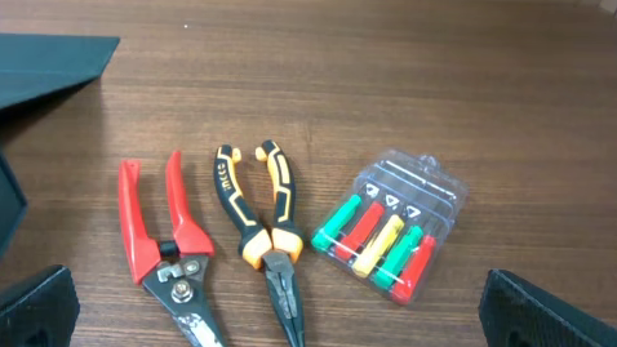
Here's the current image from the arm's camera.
[request] How far is the screwdriver case seen at 382,232 from the end effector fingertips in inches?
[reply] Measured from the fingertips, the screwdriver case seen at 382,232 is 7.8 in away.
